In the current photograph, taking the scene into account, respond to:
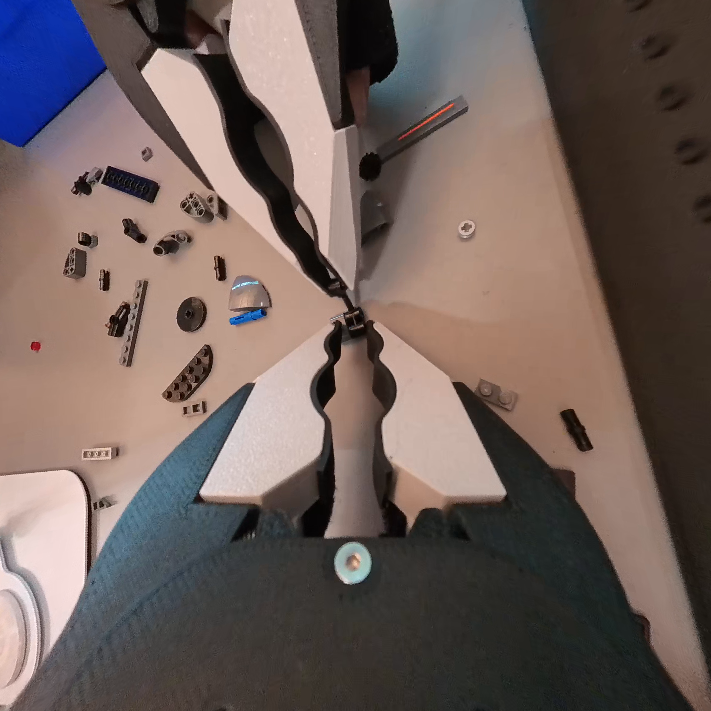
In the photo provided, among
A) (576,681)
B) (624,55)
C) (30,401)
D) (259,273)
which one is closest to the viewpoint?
(576,681)

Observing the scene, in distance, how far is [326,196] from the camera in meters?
0.111

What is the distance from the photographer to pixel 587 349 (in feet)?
0.402

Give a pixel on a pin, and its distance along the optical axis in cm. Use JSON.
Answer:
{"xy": [247, 318], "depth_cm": 18.0}

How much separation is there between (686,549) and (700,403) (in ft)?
0.166

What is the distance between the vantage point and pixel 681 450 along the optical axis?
3.94 inches

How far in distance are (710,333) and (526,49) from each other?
153 mm

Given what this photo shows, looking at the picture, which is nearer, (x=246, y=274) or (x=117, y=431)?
(x=246, y=274)

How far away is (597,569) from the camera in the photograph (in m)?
0.052

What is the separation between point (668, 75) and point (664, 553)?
0.558 feet

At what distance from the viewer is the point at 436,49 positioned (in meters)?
0.161

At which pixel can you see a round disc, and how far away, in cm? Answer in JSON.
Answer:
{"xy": [191, 314], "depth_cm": 19.8}

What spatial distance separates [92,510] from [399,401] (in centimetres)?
25.7

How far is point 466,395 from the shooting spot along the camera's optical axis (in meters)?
0.090

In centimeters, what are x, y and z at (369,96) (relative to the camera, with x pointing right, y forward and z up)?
(0.8, 17.2, 14.9)

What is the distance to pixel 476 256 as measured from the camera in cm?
14.2

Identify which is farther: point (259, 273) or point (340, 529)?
point (259, 273)

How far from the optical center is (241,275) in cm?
19.1

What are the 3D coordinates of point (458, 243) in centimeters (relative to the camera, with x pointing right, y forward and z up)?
(5.0, 14.6, 5.5)

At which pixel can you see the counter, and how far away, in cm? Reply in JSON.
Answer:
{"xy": [481, 327], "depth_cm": 13.8}
